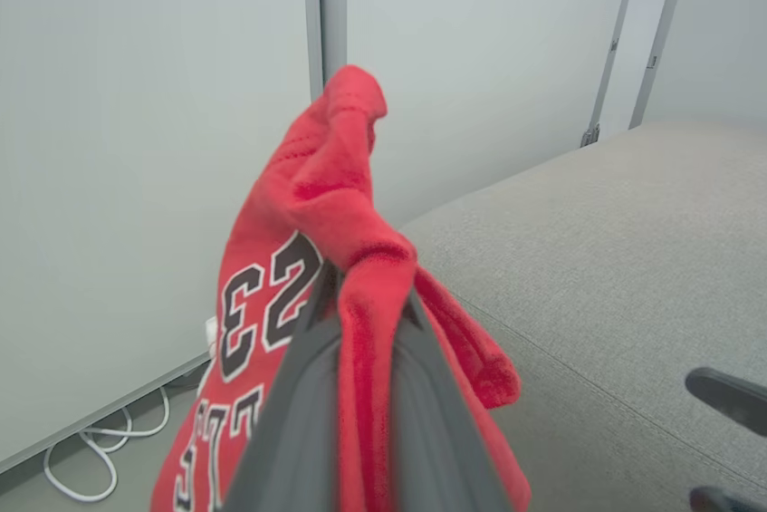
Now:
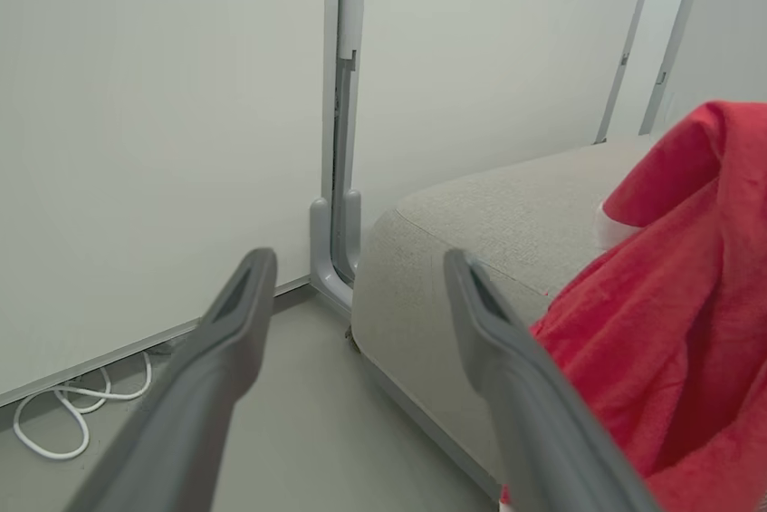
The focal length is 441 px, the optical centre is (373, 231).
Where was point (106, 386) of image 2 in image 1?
[127, 424]
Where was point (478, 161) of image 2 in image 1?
[471, 165]
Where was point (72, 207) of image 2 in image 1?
[79, 270]
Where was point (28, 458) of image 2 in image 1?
[61, 503]
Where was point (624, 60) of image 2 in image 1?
[613, 45]
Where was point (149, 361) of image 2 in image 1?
[166, 395]
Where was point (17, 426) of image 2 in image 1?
[48, 470]
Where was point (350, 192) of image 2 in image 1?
hidden
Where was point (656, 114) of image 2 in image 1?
[646, 103]
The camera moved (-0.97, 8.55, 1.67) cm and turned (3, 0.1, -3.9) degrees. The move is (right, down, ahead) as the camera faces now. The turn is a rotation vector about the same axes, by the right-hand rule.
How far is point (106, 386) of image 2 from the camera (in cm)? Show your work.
In image 1: (127, 424)
Lens distortion: small
Without the rotation = (127, 424) rotated by (-3, -0.1, 3.9) degrees = (106, 435)
Shift in y = 435 - 386 = 49 px
Pixels from centre = 435 - 231 = 204 px
Depth = (focal length × move down - pixels from centre × move ahead) / shift = (441 × 8.55 - 204 × 1.67) / 49 = (3770.55 - 340.68) / 49 = 3429.87 / 49 = 70.0 cm
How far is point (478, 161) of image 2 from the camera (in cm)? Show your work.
In image 1: (471, 165)
Lens distortion: small
Without the rotation = (471, 165) rotated by (-3, -0.1, 3.9) degrees = (473, 195)
Shift in y = 195 - 161 = 34 px
Pixels from centre = 195 - 231 = -36 px
Depth = (focal length × move down - pixels from centre × move ahead) / shift = (441 × 8.55 - (-36) × 1.67) / 34 = (3770.55 - (-60.12)) / 34 = 3830.67 / 34 = 112.7 cm
